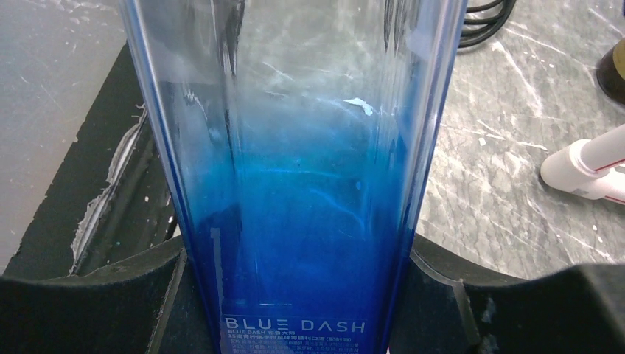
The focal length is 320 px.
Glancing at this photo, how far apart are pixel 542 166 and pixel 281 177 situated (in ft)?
1.004

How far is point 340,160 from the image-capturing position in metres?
0.070

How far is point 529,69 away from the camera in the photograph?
33.8 centimetres

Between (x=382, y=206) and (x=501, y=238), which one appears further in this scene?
(x=501, y=238)

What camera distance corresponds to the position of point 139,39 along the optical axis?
60 mm

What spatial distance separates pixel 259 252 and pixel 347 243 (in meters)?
0.022

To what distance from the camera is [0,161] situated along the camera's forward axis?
28.7cm

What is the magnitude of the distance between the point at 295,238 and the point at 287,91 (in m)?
0.035

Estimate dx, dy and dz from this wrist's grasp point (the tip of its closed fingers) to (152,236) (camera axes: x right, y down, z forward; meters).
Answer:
(-0.136, 0.033, 0.123)

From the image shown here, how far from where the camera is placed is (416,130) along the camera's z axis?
0.067 m

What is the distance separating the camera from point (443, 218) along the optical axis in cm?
28.4

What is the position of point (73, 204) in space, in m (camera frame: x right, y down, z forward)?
(-0.213, 0.025, 0.275)

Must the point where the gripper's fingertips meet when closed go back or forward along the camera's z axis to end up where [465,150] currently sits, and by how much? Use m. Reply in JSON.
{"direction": "forward", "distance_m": 0.157}

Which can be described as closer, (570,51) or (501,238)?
(501,238)

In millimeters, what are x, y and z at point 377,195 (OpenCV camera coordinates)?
(14, 5, 74)

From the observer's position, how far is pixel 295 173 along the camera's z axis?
0.072 m

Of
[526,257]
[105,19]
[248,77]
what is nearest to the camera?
[248,77]

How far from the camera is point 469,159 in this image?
302 mm

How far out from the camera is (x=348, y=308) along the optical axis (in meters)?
0.090

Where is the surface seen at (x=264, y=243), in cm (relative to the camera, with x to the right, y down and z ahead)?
(-1.3, 1.7, 8.0)

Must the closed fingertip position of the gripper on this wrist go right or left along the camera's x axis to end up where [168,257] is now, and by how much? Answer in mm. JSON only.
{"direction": "left", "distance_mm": 35}

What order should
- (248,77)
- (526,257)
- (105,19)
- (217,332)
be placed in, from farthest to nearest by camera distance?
(105,19) → (526,257) → (217,332) → (248,77)

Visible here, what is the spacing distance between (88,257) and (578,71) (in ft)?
1.669

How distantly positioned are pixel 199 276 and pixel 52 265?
0.252 metres

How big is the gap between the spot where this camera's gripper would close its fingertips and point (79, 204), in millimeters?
238

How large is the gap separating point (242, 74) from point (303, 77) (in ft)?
0.040
